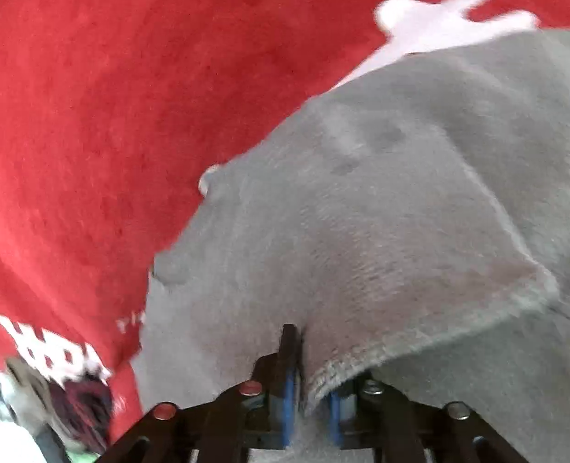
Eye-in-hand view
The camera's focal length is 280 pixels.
Can you tell how far the point at (x=243, y=75) is from the camera? Give it in millimetres. Roughly is fine.
Around 169 mm.
From the camera, how far is the point at (x=519, y=443)? Give it in millimetres. Roughly is fine.
Looks like 50 mm.
In three-dimensional space, how far apart are the point at (x=243, y=75) and the point at (x=519, y=443)? Give it in millimetres. Roughly is fine.
Just about 240 mm.
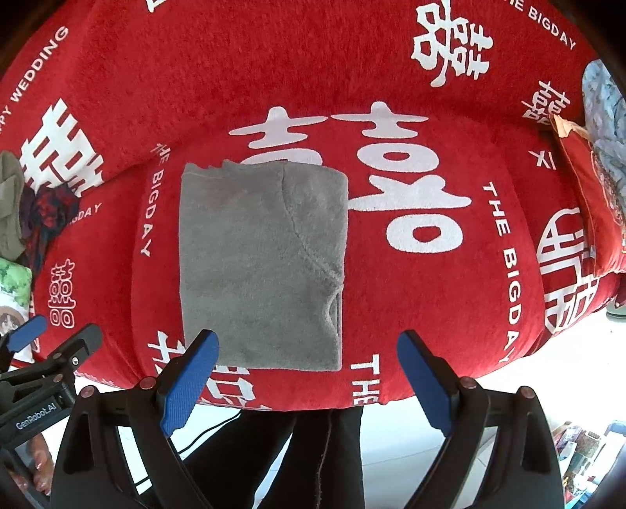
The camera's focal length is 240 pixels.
Can you tell how far the point at (x=509, y=208) is from the camera? Give it in millimetres. Roughly is fine.
Around 313 mm.
From the camera, how far is the point at (x=189, y=100)? Give it in millimetres. Roughly is fine.
Looks like 301 mm.
In three-dimensional space, how far apart are the point at (x=277, y=77) and the point at (x=382, y=320)? Give it in millimetres. Roughly is fine.
Just about 403 mm.
